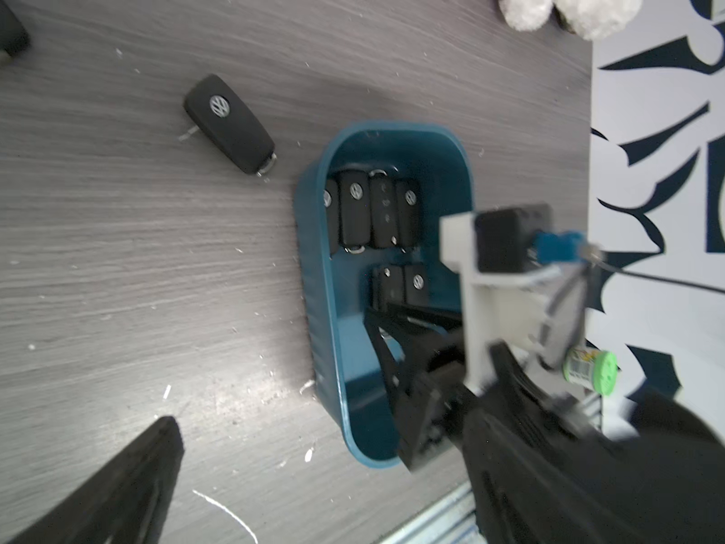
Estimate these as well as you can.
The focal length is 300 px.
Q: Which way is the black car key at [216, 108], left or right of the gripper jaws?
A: Left.
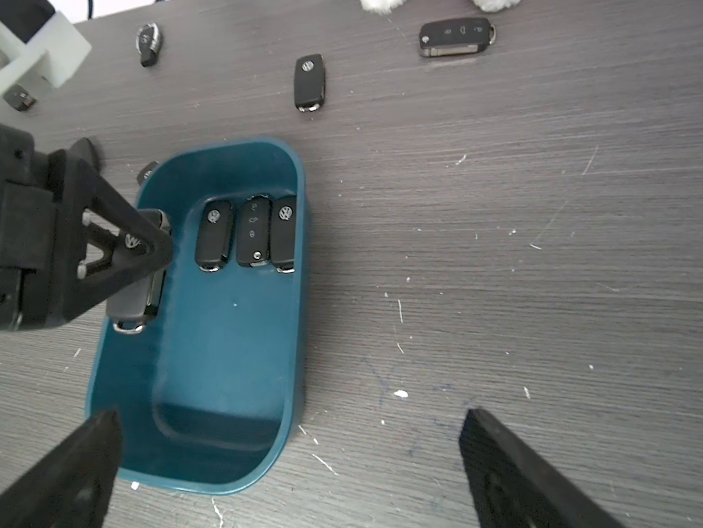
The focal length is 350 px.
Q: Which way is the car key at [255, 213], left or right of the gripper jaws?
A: Left.
